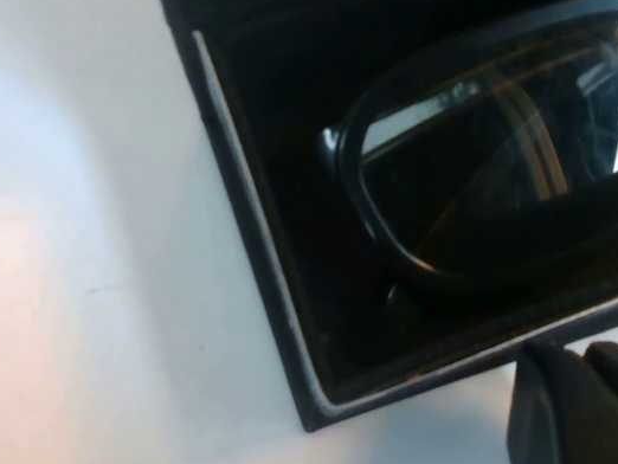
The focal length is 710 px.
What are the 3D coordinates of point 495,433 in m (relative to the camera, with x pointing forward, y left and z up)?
(0.137, -0.036, -0.039)

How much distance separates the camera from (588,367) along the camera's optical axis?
0.335 ft

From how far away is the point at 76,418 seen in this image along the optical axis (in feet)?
0.47

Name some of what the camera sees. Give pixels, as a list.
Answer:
- case [269, 265]

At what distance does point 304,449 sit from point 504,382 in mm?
41

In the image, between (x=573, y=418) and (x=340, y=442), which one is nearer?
(x=573, y=418)

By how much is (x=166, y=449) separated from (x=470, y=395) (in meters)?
0.06

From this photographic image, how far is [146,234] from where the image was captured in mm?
154

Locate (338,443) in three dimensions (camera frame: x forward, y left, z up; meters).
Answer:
(0.139, -0.006, -0.041)

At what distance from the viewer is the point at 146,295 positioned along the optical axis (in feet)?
0.49

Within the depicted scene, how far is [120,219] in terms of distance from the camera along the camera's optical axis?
15.5cm

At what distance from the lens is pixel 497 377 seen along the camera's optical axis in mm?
140

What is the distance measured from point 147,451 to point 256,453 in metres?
0.02

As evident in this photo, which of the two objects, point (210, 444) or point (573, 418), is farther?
point (210, 444)

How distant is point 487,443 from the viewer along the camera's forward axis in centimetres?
13.7

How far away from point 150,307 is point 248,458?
37mm

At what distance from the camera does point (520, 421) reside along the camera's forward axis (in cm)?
11.1
